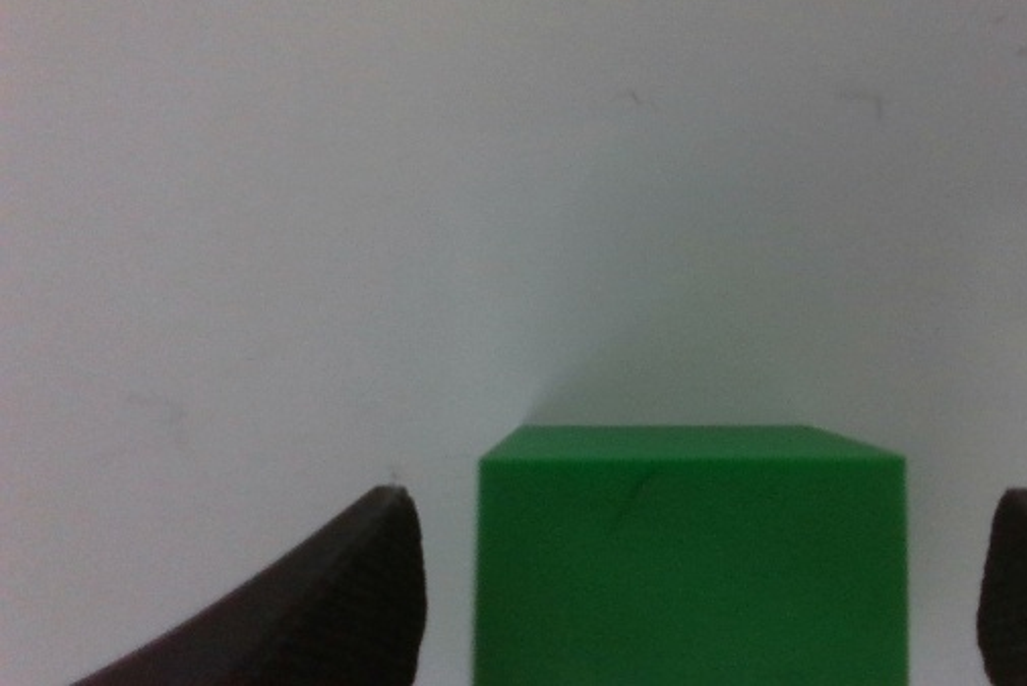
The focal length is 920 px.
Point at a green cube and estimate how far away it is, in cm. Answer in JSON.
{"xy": [692, 552], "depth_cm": 11.0}
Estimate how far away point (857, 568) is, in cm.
11.4
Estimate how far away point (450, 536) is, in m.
0.148
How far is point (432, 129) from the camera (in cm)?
15.3
